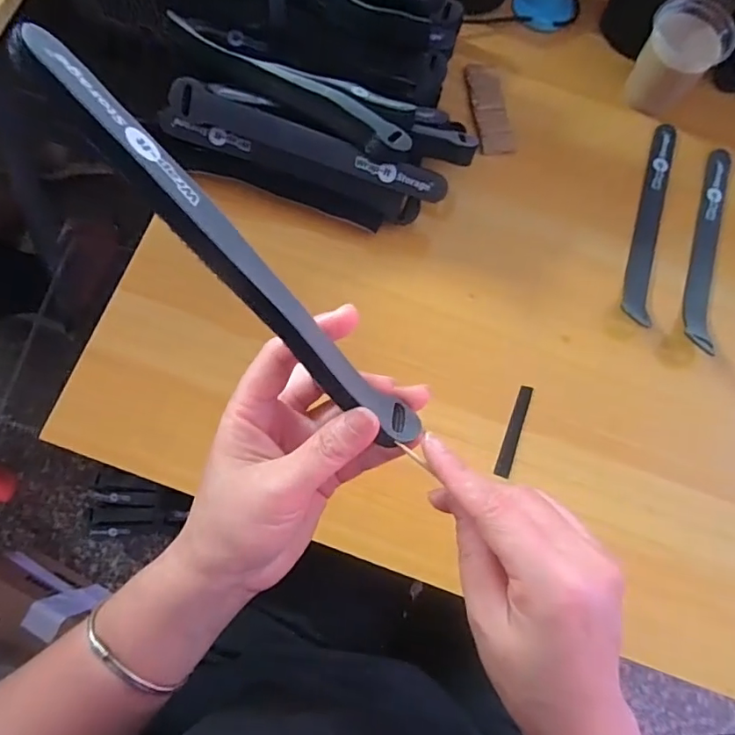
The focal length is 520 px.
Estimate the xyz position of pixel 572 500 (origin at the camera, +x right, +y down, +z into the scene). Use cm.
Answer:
(15.6, 10.1, 38.9)

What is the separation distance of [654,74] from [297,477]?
47.5 cm

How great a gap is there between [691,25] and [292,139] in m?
0.357

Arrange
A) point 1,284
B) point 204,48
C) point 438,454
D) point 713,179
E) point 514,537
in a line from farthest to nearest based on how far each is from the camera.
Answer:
point 1,284 > point 713,179 > point 204,48 > point 438,454 > point 514,537

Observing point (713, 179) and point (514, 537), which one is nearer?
point (514, 537)

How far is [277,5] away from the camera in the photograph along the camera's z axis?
38.8 centimetres

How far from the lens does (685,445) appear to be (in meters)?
0.411

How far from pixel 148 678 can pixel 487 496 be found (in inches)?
6.99

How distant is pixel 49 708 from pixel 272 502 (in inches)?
5.80

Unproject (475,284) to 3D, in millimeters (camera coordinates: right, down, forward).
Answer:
(92, -70, 442)

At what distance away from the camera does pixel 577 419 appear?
401mm

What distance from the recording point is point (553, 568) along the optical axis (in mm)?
200

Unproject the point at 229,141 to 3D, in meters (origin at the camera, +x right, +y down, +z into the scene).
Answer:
(-0.105, -0.171, 0.398)

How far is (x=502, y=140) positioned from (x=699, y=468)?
1.039 feet

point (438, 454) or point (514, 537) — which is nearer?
point (514, 537)

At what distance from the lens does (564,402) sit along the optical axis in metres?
0.401

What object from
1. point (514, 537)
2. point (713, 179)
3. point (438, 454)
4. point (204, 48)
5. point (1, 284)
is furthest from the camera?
point (1, 284)

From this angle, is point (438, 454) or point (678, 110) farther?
point (678, 110)

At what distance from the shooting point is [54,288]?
0.783m

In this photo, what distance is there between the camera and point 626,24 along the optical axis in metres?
0.496

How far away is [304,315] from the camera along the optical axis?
22.0cm

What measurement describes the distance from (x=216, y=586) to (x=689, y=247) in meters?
0.450

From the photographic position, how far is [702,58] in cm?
44.8
